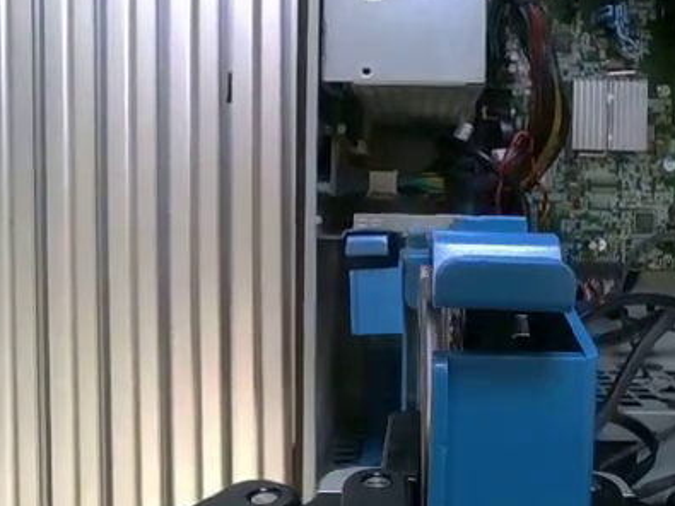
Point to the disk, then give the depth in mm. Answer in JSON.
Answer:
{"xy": [503, 448], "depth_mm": 91}

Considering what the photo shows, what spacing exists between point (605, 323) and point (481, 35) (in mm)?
218

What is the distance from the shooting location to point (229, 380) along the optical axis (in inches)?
16.95

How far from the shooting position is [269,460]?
0.43 m

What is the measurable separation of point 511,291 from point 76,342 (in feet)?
1.31

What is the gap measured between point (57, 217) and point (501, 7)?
0.29m

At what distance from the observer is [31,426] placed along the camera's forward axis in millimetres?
439

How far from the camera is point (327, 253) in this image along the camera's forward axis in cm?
28.0

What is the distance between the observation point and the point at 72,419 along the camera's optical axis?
44.0 cm

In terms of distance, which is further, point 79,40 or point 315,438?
point 79,40

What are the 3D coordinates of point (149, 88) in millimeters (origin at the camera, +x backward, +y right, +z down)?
(-424, -114, -101)

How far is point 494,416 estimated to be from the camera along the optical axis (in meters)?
0.09

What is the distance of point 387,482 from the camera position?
0.11m

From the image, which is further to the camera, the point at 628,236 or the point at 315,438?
the point at 628,236

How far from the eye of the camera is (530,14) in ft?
1.05

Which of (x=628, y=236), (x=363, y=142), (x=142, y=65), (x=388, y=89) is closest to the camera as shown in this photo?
(x=388, y=89)

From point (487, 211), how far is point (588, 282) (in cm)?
9.6

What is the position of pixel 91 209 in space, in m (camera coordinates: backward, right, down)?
(-0.429, -0.149, -0.027)
